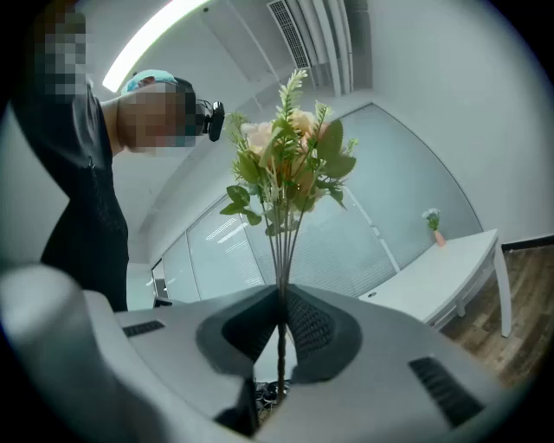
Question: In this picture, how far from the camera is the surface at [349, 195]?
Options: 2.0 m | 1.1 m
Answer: 1.1 m

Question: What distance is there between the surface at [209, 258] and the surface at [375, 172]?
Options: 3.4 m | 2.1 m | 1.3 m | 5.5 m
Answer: 2.1 m

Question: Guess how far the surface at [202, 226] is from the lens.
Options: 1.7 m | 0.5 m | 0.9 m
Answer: 1.7 m

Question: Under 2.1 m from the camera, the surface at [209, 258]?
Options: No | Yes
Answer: Yes

